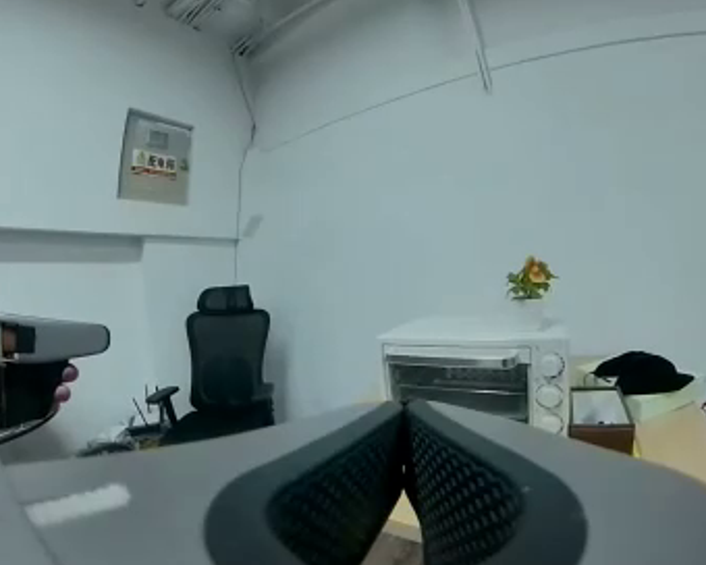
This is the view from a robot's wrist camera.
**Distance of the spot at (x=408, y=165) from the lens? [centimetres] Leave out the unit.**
154.5

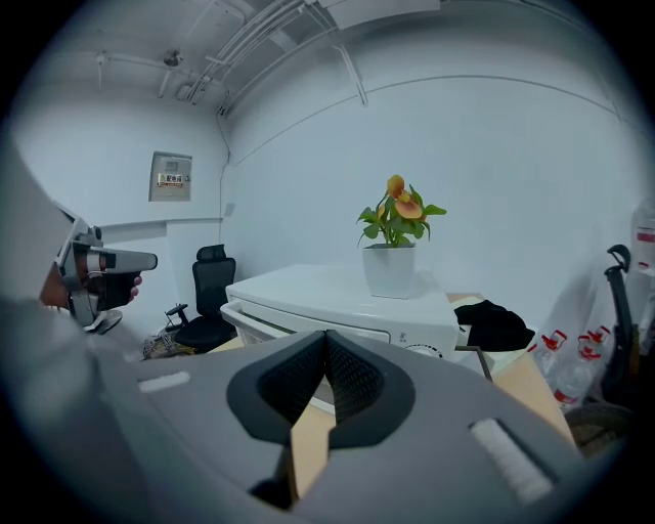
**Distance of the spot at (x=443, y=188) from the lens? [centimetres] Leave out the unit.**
69.9

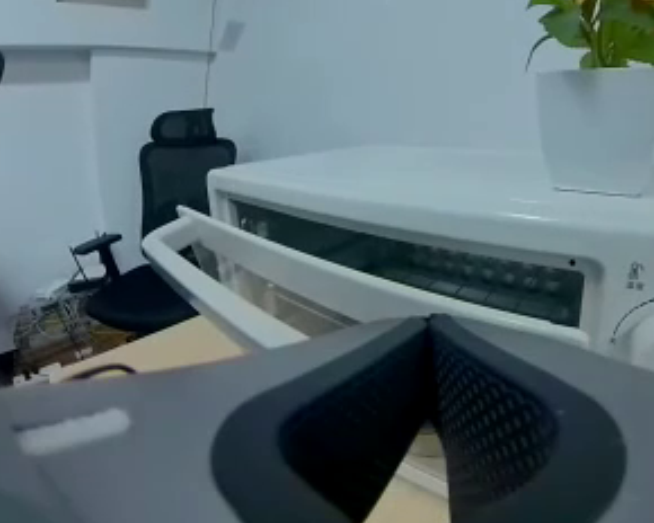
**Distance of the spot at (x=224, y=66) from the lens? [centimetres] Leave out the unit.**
173.7

